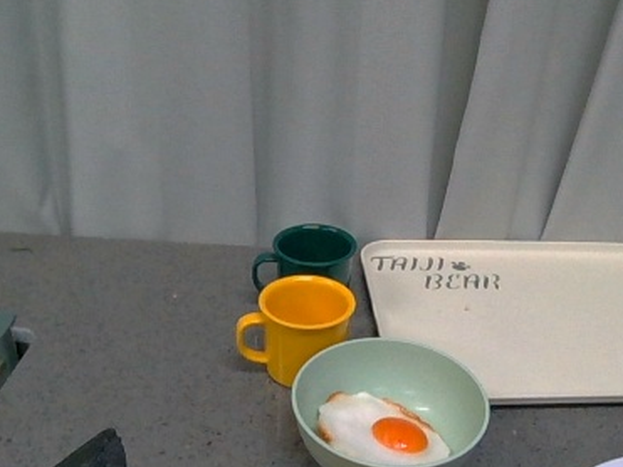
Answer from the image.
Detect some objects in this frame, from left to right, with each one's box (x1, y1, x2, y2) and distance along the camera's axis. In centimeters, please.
1. yellow mug: [235, 275, 356, 386]; 55.3 cm
2. dark green mug: [252, 223, 358, 291]; 62.8 cm
3. fried egg: [317, 391, 450, 465]; 46.9 cm

